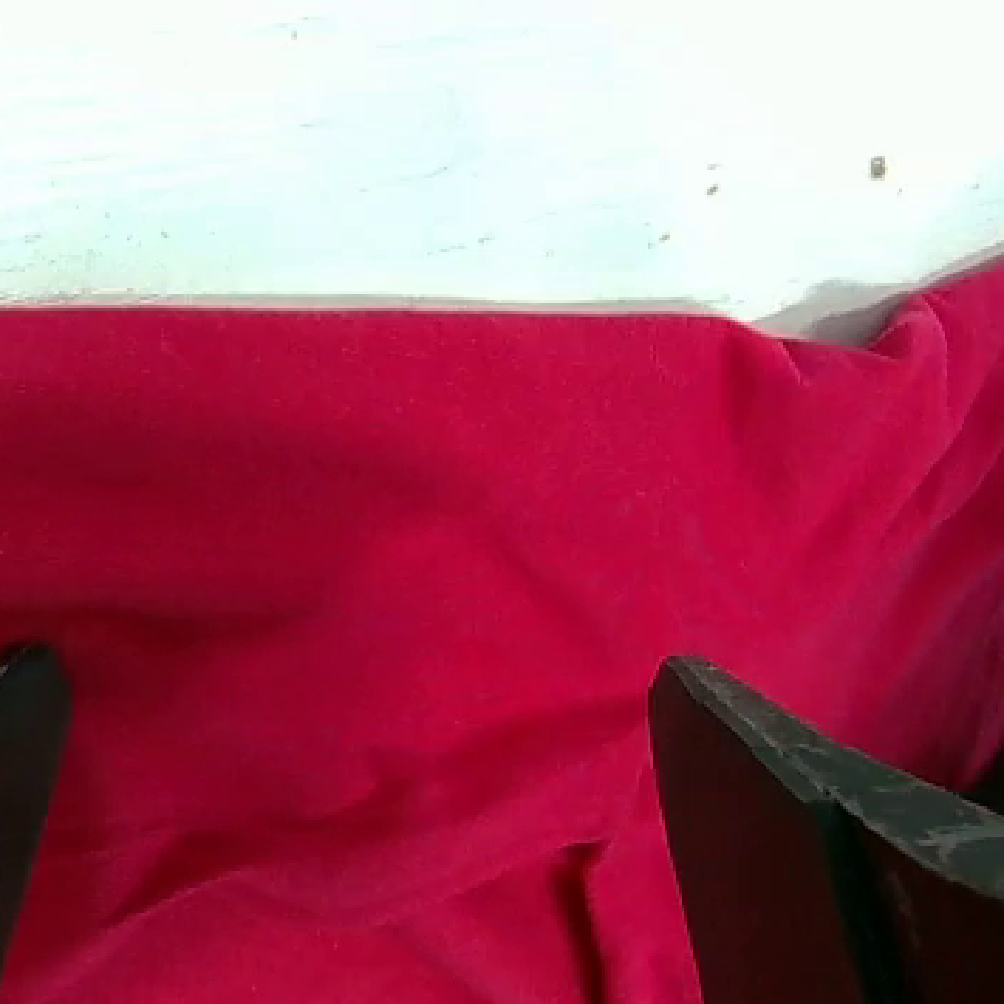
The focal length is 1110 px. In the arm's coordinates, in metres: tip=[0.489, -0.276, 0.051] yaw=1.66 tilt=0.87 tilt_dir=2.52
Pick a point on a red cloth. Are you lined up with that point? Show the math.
Red cloth: at (363, 569)
Where the gripper would land if lowered straight down: (246, 627)
Offset right in the image ≈ 0.021 m
Offset up in the image ≈ 0.006 m
Image right, in the arm's axes = (cos(yaw), sin(yaw)) = (cos(1.66), sin(1.66)) = (-0.089, 0.996)
Image up, in the arm's axes = (-sin(yaw), cos(yaw)) = (-0.996, -0.089)
Move = offset right × image right + offset up × image up = 0.021 × (-0.089, 0.996) + 0.006 × (-0.996, -0.089) = (-0.008, 0.020) m
Goal = tip + move = (0.489, -0.276) + (-0.008, 0.020) = (0.481, -0.256) m
Distance to move = √((-0.008)² + 0.020²) = 0.022 m
Lined up (within 0.02 m)? 0.022 ≥ 0.02, so no
